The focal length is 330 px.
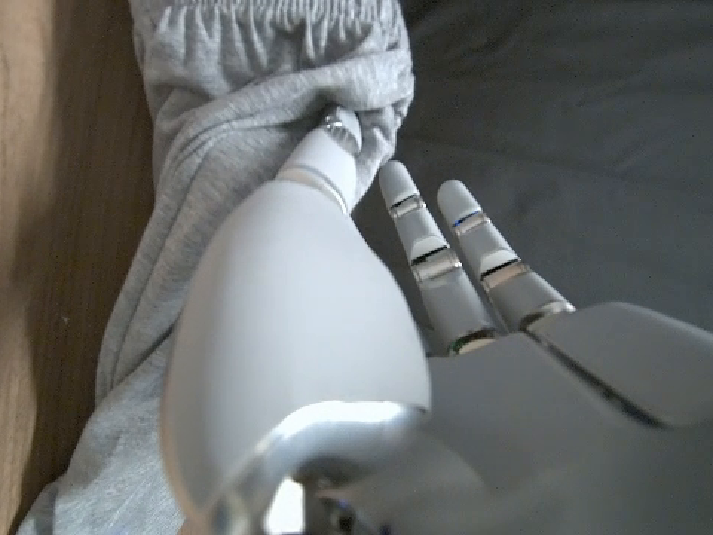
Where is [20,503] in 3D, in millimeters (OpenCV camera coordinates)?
(-186, 119, 156)

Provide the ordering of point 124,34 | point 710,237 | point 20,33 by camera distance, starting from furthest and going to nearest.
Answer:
point 710,237 > point 124,34 > point 20,33

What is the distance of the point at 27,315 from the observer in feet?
0.48

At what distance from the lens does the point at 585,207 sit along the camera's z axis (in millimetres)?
582

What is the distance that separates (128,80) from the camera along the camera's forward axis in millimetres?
179

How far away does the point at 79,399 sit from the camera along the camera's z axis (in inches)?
7.17

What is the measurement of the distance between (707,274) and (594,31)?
1.251 feet

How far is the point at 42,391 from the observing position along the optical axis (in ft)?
0.52

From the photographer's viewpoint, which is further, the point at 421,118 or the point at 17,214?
the point at 421,118

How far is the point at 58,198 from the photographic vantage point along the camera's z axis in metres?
0.15

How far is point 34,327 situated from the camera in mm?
149

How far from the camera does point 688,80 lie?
567 millimetres

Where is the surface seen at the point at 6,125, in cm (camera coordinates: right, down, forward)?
(-14.8, -5.5, 12.5)

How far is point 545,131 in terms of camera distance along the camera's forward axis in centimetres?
59.5

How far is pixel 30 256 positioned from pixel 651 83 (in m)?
0.78

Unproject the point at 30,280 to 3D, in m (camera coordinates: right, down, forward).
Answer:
(-0.160, 0.005, 0.144)

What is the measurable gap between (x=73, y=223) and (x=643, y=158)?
2.398ft

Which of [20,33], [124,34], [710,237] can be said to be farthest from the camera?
[710,237]

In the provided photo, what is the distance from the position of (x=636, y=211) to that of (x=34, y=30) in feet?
2.36

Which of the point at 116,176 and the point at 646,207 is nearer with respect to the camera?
the point at 116,176

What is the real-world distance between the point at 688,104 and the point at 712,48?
0.08 meters

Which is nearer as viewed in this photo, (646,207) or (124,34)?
(124,34)

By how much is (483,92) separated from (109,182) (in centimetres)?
60.8
